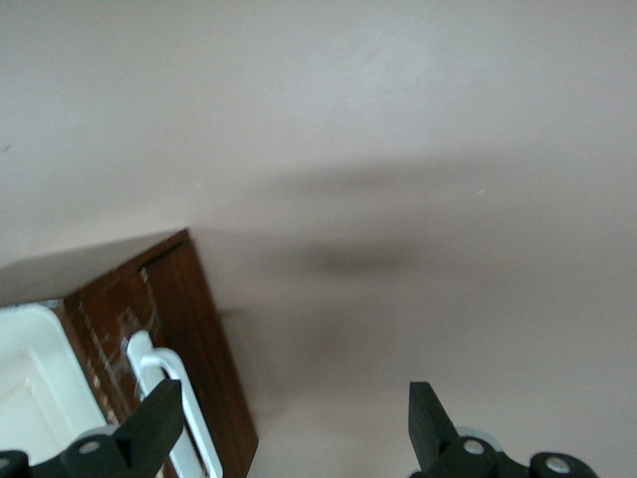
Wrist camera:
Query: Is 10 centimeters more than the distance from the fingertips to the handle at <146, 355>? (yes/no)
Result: No.
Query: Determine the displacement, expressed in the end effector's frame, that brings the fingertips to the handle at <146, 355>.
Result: 15.2 centimeters to the left, 8.4 centimeters down and 19.0 centimeters forward.
